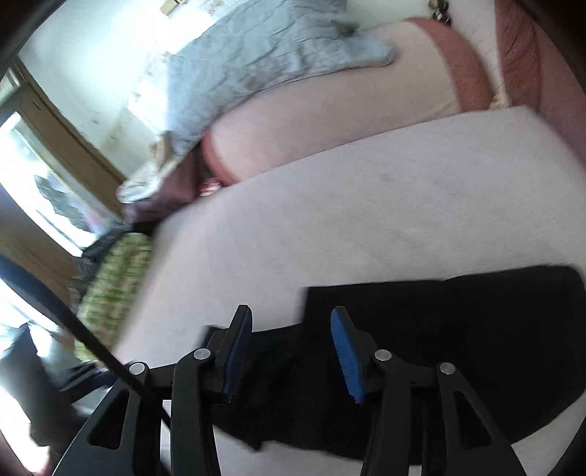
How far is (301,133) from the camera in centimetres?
46.7

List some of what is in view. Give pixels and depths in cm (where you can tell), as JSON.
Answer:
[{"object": "grey blanket", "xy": [264, 62], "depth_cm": 34.5}, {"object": "window", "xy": [40, 190]}, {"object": "green patterned cloth", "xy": [117, 278], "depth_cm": 55.7}, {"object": "pants", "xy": [440, 337], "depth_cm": 13.4}, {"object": "black cable", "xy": [92, 341]}]

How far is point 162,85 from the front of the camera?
2.122 feet

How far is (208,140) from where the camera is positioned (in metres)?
0.59

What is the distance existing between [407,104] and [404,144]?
11.1cm

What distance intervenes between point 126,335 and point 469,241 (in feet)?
2.47

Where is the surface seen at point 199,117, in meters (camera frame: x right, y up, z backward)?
(-0.254, 0.377, -0.514)

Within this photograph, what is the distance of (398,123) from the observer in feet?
1.21

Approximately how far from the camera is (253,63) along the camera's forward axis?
0.35 metres

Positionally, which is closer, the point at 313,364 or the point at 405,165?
the point at 313,364

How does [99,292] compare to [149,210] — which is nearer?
[99,292]

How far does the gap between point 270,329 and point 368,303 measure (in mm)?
129

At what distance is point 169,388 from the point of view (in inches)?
2.40

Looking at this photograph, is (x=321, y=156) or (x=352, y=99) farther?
(x=321, y=156)

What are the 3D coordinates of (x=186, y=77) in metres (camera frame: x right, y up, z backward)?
(-0.304, 0.512, -0.459)

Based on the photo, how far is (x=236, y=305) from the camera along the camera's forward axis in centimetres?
32.0

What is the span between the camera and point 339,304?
19.9cm
